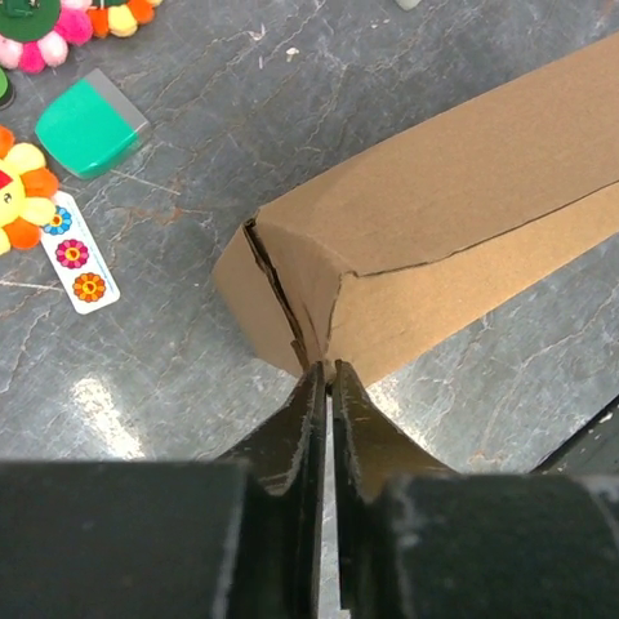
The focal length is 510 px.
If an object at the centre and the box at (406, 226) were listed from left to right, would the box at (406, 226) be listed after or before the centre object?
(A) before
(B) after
B
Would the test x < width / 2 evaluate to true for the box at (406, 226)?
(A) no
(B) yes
A
